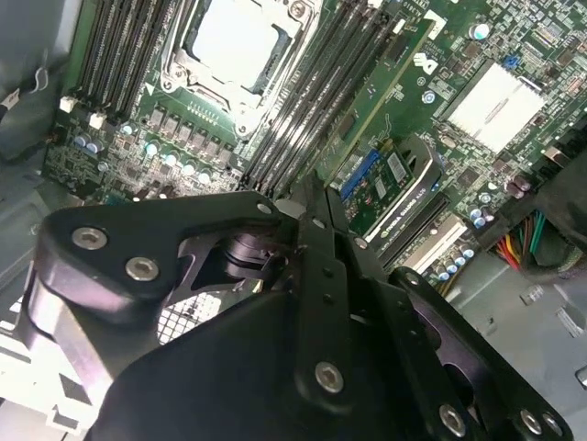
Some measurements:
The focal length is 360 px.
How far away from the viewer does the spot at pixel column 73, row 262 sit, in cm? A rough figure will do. about 7 cm
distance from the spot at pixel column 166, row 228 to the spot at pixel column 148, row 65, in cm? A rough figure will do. about 19 cm
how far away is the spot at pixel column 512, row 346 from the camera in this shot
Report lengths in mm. about 229 mm
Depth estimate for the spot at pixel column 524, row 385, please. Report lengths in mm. about 94 mm
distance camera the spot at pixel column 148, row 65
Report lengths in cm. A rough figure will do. about 23 cm
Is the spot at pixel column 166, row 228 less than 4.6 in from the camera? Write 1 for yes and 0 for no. 1
